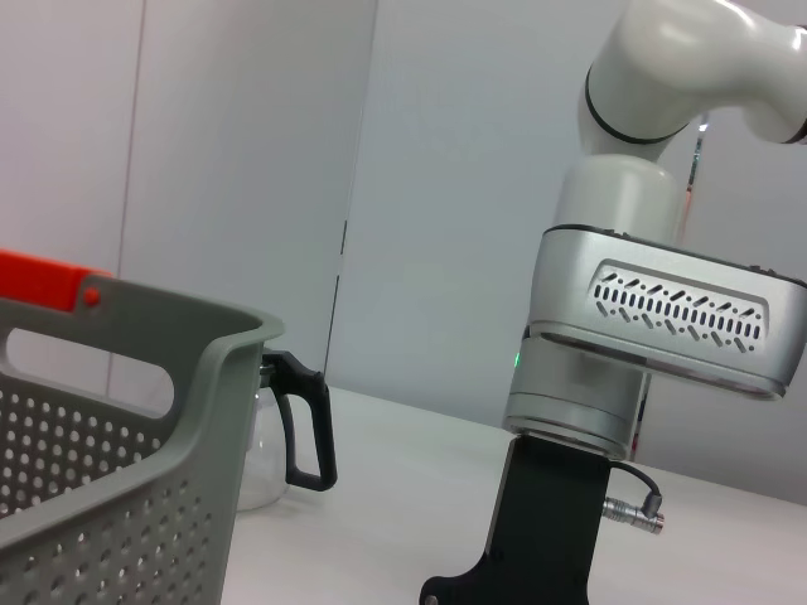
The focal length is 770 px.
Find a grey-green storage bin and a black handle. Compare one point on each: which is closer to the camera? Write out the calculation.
Grey-green storage bin: at (121, 497), depth ≈ 24.3 cm
Black handle: at (284, 374), depth ≈ 58.0 cm
Comparison: 24.3 < 58.0
Closer: grey-green storage bin
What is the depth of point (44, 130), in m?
0.517
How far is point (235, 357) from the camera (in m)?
0.286
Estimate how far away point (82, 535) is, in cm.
23.3
